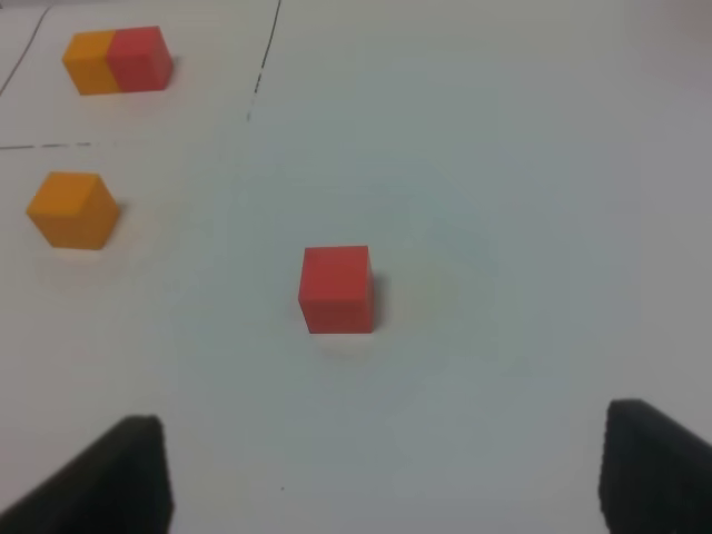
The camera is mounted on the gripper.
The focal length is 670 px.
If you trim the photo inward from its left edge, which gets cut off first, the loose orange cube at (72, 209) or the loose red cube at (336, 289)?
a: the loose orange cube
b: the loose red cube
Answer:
a
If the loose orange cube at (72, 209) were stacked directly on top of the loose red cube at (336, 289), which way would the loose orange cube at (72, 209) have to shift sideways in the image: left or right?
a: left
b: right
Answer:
b
